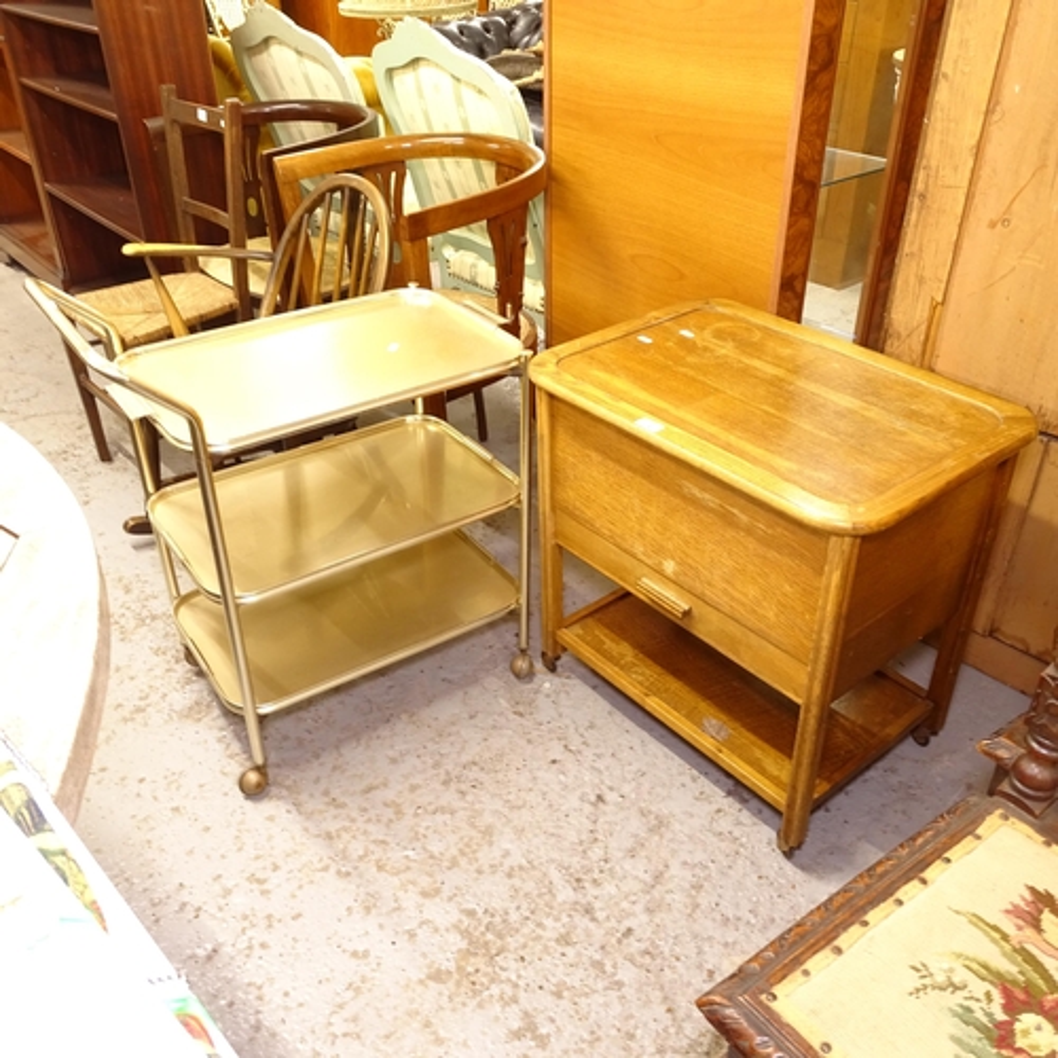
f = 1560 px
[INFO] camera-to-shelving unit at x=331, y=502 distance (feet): 7
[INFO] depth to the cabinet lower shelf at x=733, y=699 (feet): 7
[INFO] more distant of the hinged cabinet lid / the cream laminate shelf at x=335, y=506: cream laminate shelf
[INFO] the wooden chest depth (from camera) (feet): 6
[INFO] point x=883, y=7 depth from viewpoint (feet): 9
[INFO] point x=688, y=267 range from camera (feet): 8
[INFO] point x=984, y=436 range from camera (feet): 6
